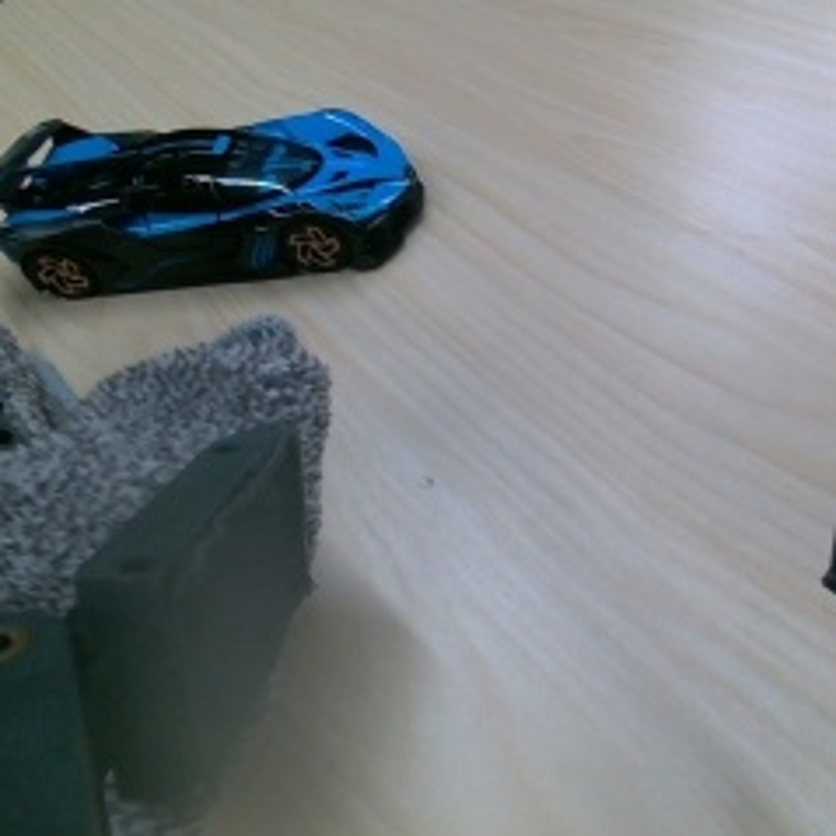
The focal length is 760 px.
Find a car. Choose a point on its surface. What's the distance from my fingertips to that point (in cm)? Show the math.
Where the fingertips would meet: at (566, 463), depth ≈ 11.2 cm
Car: at (124, 211), depth ≈ 25.1 cm
Ahead = object depth − fingertip depth = 25.1 − 11.2 = 13.9 cm
Right of the fingertips ≈ -13.6 cm
Down from the fingertips ≈ -7.5 cm
Straight-line distance = √(ahead² + right² + down²) = √(13.9² + (-13.6)² + (-7.5)²) = 20.8 cm
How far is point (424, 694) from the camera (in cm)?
16.2
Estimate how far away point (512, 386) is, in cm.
21.6
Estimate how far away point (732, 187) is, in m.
0.263
